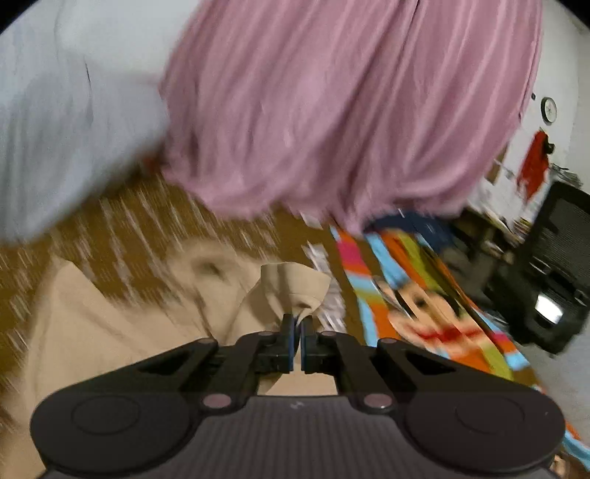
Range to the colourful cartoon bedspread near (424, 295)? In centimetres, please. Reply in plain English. In this image, the depth of the colourful cartoon bedspread near (424, 295) is roughly 73.6 centimetres.
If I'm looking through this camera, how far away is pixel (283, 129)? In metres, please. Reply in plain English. Pixel (283, 129) appears at a camera distance of 0.877 metres.
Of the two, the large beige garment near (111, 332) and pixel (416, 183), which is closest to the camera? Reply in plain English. Of the large beige garment near (111, 332) and pixel (416, 183), the lower depth value goes to the large beige garment near (111, 332).
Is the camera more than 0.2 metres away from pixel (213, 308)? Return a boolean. True
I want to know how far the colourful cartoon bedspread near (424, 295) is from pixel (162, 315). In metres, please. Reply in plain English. The Euclidean distance from the colourful cartoon bedspread near (424, 295) to pixel (162, 315) measures 0.682 metres.
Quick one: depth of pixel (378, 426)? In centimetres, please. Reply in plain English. Pixel (378, 426) appears at a camera distance of 4.9 centimetres.
